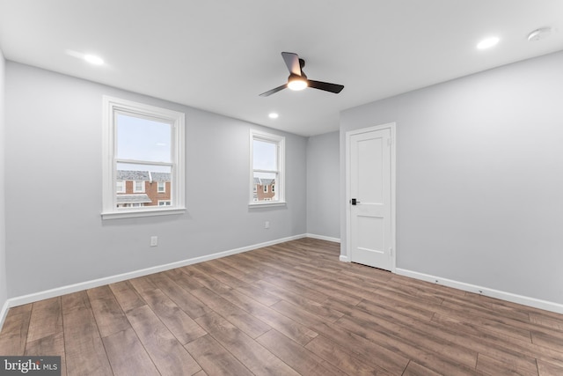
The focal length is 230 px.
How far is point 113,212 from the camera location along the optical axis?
3.01 metres

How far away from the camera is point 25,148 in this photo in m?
2.49

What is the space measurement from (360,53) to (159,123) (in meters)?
2.95

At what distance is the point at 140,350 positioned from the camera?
1742 millimetres

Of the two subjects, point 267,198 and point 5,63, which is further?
point 267,198

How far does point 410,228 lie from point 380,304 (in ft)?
4.12

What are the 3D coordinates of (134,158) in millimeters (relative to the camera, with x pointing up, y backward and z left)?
(408, -3260, 2073)

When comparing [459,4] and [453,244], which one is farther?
[453,244]

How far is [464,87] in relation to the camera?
9.17 ft

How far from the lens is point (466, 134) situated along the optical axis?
278cm

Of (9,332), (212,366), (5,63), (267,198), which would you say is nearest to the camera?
(212,366)

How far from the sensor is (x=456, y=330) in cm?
199

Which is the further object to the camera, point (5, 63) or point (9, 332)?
point (5, 63)

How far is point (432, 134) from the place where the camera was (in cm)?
303

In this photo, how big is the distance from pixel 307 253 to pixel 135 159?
10.6ft

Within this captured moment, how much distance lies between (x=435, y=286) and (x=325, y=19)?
126 inches

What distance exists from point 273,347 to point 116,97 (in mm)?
3470

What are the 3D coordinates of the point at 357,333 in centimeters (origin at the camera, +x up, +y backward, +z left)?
(-122, -195, -64)

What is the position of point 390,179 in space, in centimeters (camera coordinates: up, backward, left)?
(13, -339, -159)

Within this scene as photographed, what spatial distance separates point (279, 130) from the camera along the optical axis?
525 cm

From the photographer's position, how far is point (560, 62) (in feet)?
7.52

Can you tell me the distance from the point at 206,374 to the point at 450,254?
9.73ft

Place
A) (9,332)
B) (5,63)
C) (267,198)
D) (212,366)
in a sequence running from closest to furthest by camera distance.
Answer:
(212,366) → (9,332) → (5,63) → (267,198)
